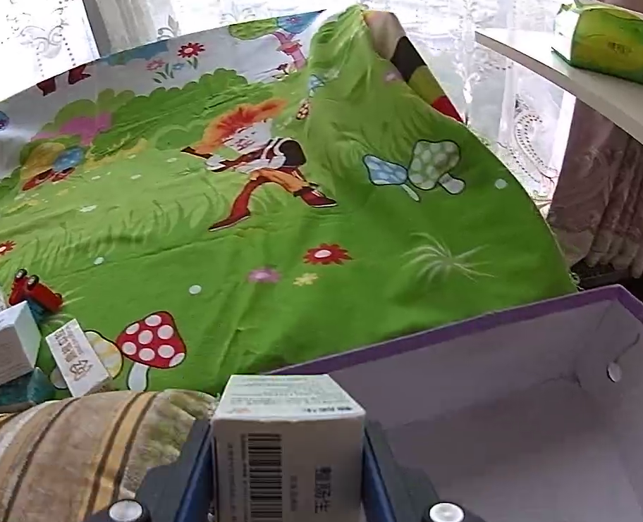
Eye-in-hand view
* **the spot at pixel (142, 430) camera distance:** 19.2 centimeters.
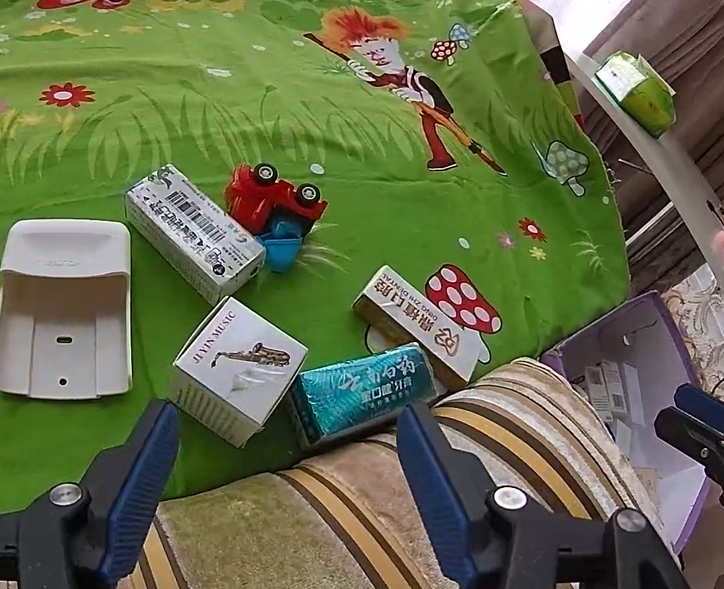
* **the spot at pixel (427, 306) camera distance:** 26.0 centimeters.
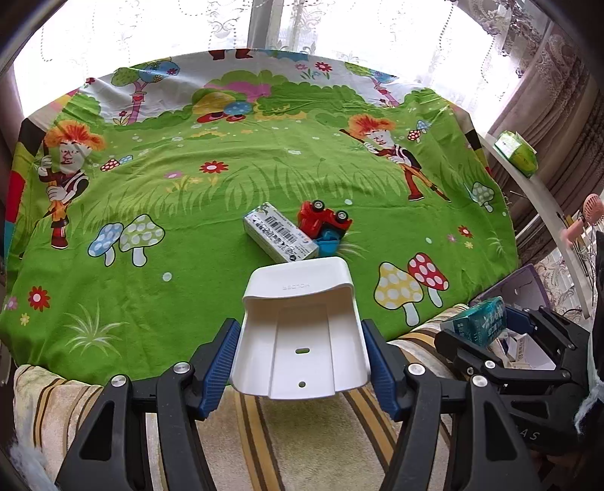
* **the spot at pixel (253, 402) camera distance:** 12.5 centimeters.
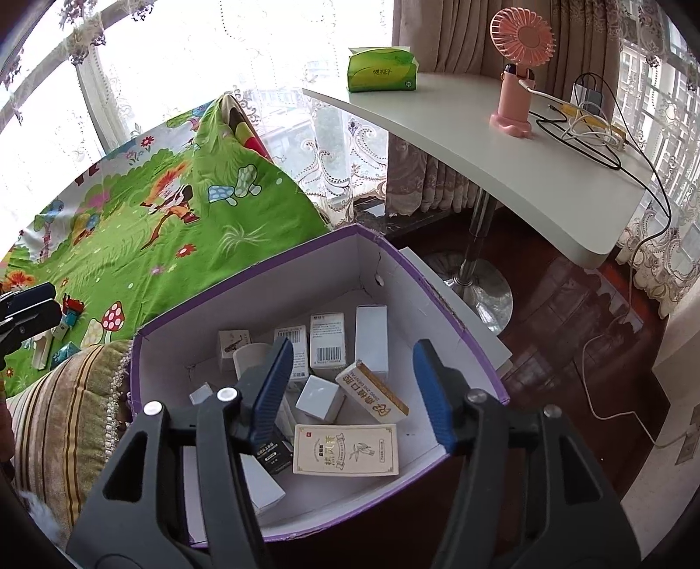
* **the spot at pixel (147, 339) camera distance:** 23.9 centimeters.
